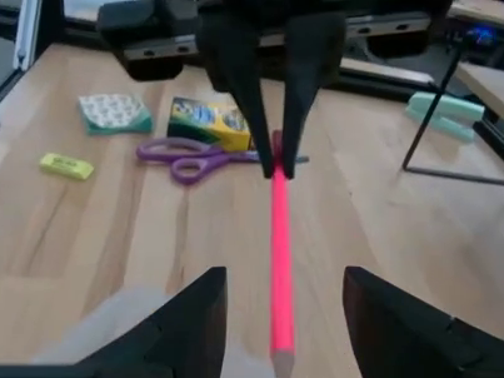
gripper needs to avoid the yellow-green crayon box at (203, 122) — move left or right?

Right

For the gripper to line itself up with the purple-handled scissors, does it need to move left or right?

Left

